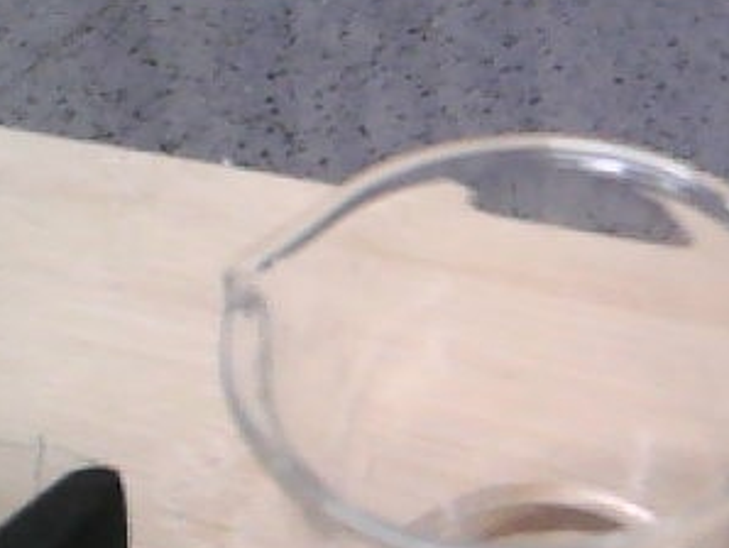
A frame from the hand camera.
pixel x=370, y=382 or pixel x=307, y=238 in front: pixel x=307, y=238
deeper of pixel x=722, y=319 and pixel x=96, y=223: pixel x=96, y=223
pixel x=539, y=311 z distance from camera: 6.6 inches
depth at pixel x=289, y=167: 10.0 inches
lens-to-pixel x=519, y=453 distance: 6.1 inches
pixel x=370, y=382 / pixel x=519, y=453 distance: 1.0 inches
line length pixel x=289, y=167 to pixel x=307, y=238: 5.6 inches
estimated 3D distance, pixel x=722, y=319 to pixel x=96, y=223: 4.2 inches
